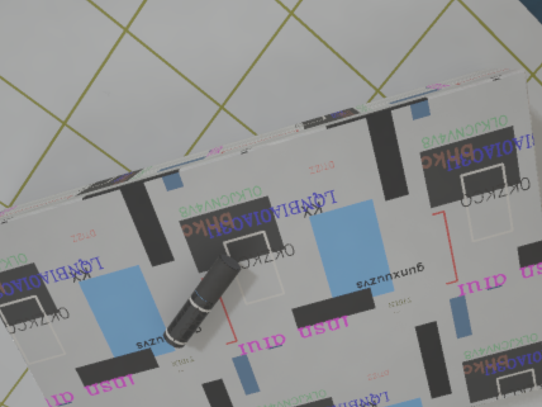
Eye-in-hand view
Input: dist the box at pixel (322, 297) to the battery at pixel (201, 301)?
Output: approx 2.0 inches
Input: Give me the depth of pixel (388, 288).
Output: It's 8.6 inches away.
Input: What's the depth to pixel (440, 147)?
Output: Around 7.9 inches.
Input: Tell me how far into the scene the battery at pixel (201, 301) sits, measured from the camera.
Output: Maybe 8.2 inches.
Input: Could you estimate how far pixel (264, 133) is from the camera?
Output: 9.4 inches from the camera.
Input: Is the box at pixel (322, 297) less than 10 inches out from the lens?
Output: yes
